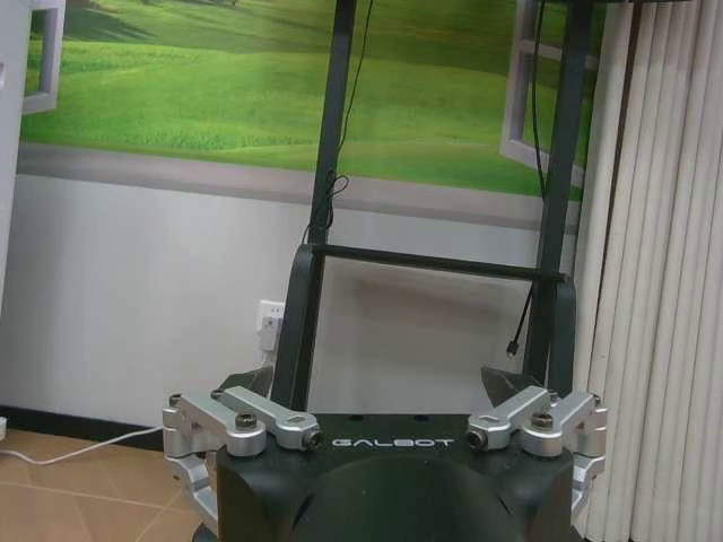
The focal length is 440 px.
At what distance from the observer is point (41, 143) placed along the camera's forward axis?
116.9cm

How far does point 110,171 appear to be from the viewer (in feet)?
3.81

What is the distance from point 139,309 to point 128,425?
0.31 m

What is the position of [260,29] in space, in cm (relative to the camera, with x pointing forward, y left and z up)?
(113.0, 24.4, 63.1)

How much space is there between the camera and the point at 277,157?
113.4 centimetres

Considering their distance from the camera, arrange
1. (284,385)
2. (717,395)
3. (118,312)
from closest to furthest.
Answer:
(284,385)
(717,395)
(118,312)

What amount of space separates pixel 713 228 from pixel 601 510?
65.2 cm

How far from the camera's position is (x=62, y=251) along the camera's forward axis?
1.17 m

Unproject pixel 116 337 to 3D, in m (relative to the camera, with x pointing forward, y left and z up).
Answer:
(1.171, 0.635, -0.167)

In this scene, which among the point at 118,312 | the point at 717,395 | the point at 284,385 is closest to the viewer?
the point at 284,385

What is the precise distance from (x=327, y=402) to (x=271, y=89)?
81.9 centimetres

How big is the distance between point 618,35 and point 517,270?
60.4 centimetres

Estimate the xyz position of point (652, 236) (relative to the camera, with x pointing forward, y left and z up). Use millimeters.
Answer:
(942, -640, 82)

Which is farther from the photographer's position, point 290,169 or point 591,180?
point 290,169

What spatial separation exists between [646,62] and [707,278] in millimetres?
481

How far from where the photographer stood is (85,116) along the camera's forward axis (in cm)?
116.1

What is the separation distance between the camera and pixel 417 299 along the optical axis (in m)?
1.12

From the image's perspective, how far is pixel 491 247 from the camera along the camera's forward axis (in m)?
1.11

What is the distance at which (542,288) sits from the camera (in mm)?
963

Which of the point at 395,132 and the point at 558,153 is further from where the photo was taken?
the point at 395,132

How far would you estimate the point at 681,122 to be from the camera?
0.94m

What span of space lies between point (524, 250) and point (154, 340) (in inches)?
38.89

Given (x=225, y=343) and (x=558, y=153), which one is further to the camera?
(x=225, y=343)
